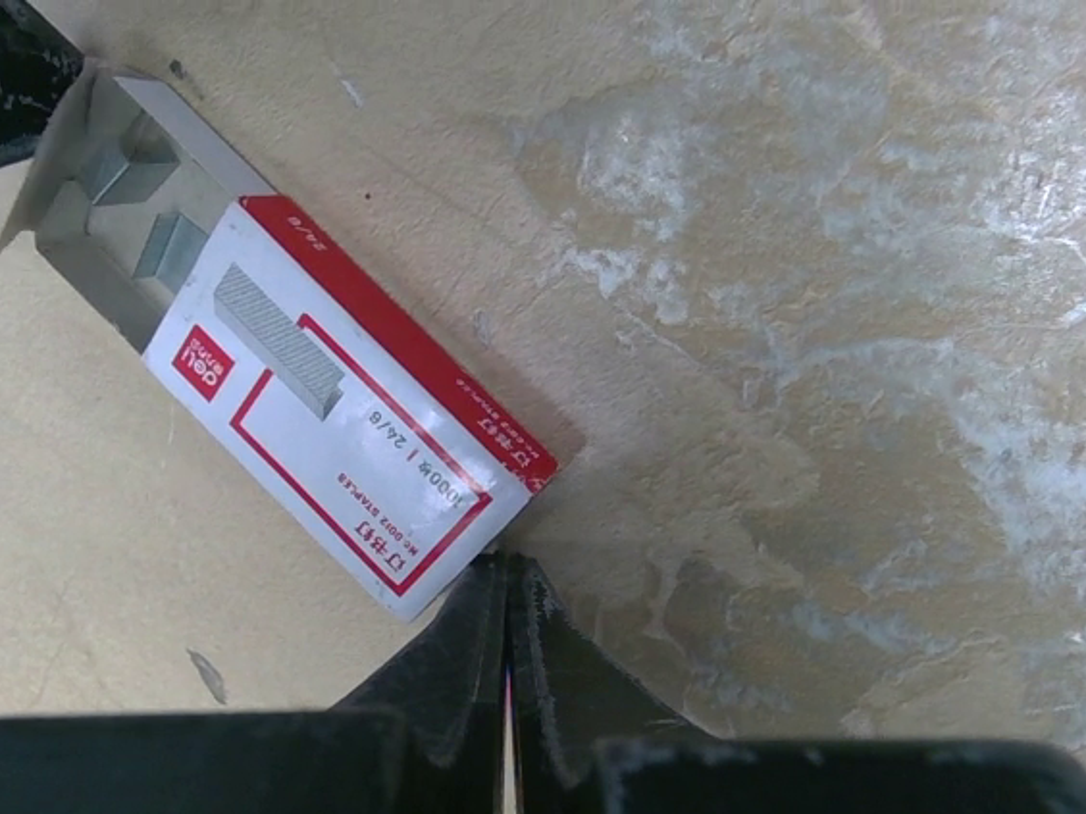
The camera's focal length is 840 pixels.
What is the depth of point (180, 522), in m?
0.178
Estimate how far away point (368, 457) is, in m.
0.137
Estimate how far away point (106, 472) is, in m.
0.181
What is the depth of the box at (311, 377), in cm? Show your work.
Actual span ≈ 10.1 cm
Endpoints: (47, 133), (488, 541)
Apparent span = √((488 − 47)² + (541 − 133)²) = 601 px
Depth = focal length × actual span / apparent span = 840 × 10.1 / 601 = 14.1 cm
